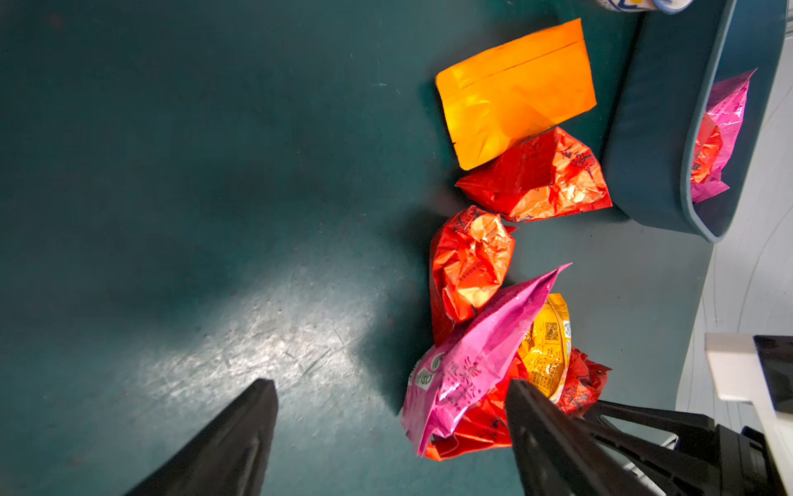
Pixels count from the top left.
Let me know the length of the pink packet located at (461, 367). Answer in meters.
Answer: 0.122 meters
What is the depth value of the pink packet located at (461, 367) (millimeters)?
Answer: 150 millimeters
